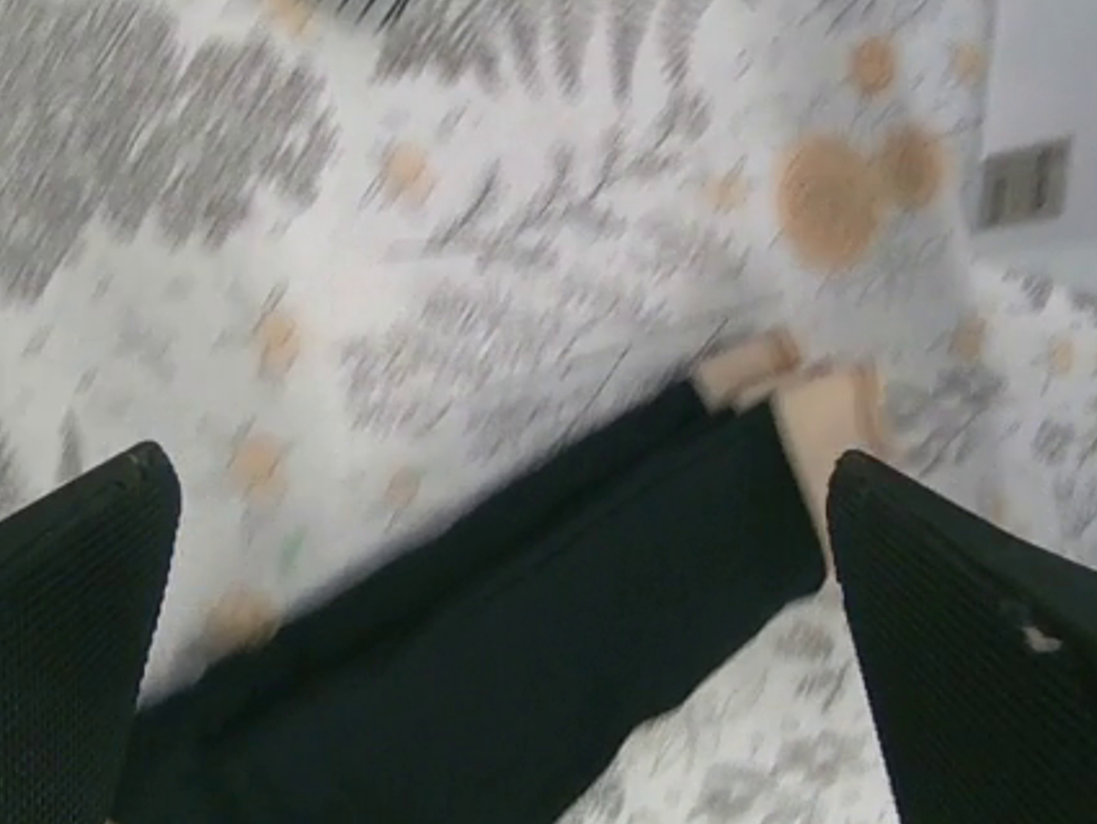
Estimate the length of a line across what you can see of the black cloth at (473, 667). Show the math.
True size ≈ 8.8 cm
Opposite edges: (403, 555), (561, 809)
Size in the image = √((561 - 403)² + (809 - 555)²) = 299 px
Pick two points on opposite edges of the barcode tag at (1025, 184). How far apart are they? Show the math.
True size ≈ 3.1 cm
Opposite edges: (980, 192), (1064, 178)
Size in the image = √((1064 - 980)² + (192 - 178)²) = 85 px
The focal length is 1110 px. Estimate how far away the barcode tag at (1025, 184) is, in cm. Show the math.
Distance = focal length · true size / size in the image = 1110 · 3.1 / 85 = 40.5 cm
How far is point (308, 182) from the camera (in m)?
0.31
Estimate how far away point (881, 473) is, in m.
0.13
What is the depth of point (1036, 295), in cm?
42.3
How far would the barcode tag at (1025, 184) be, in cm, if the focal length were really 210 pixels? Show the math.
Distance = focal length · true size / size in the image = 210 · 3.1 / 85 = 7.7 cm
